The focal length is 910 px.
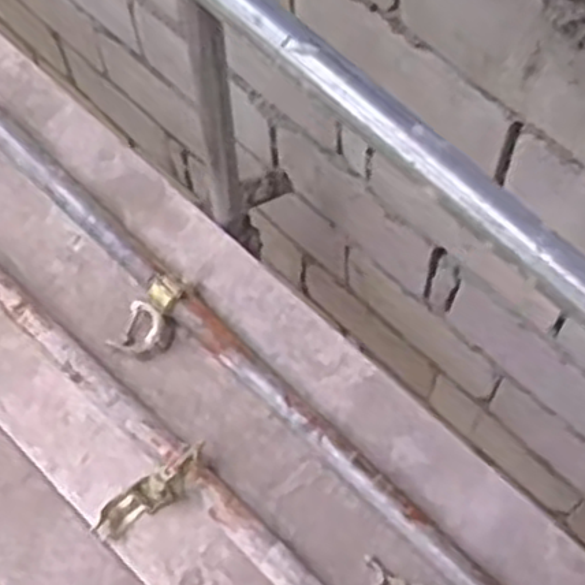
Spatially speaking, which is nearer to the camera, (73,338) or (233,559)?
(233,559)

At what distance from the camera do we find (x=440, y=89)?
121.9 centimetres

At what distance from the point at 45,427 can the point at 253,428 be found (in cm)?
31.9

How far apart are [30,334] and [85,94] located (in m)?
1.339

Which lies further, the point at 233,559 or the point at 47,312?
the point at 47,312

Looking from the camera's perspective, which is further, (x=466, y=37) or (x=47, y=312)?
(x=47, y=312)

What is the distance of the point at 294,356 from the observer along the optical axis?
4.754 feet

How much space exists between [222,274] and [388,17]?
52.7 cm

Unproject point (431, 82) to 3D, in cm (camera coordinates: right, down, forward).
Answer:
(19.0, -28.6, 122.1)

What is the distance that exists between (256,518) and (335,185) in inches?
26.47

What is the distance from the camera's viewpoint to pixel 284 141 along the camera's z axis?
1.775m

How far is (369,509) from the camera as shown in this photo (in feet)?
4.367

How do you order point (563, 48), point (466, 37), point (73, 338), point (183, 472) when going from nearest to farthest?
point (563, 48) → point (466, 37) → point (183, 472) → point (73, 338)

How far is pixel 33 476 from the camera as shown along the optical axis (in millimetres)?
1408

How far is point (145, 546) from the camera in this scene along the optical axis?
1.348 m

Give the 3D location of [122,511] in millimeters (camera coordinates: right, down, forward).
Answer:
(-249, 324, 1369)

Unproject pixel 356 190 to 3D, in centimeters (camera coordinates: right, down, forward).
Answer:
(11.7, -18.6, 164.8)

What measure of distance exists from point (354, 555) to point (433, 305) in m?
0.608

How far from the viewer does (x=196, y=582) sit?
4.321 ft

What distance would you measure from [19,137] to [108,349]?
440 mm

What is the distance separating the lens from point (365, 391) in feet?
4.630

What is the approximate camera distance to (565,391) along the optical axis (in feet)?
5.148

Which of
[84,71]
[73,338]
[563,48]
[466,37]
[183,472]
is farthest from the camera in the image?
[84,71]
